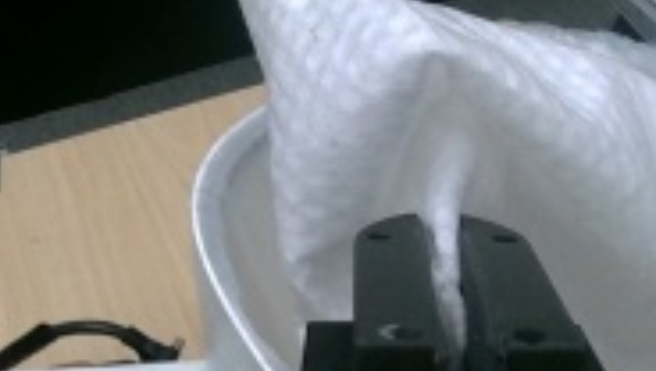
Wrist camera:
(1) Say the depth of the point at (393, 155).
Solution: 0.134 m
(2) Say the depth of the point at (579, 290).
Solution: 0.161 m
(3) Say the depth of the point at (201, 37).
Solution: 1.449 m
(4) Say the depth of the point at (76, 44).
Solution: 1.356 m
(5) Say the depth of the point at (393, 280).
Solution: 0.091 m
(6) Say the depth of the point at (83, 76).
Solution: 1.404 m
